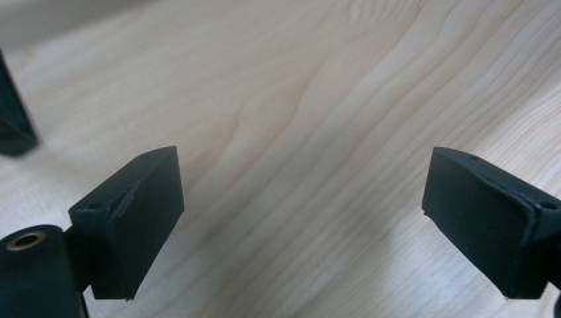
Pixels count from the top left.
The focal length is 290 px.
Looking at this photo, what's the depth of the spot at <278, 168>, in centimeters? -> Somewhere near 12.8 cm.
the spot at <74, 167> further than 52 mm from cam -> yes
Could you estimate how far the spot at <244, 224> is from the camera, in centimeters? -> Its depth is about 11.9 cm.
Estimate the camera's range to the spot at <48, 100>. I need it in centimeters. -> I'd say 13.8 cm.
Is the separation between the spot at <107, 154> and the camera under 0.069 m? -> no
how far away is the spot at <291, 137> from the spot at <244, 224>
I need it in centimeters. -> Just about 4.5 cm.
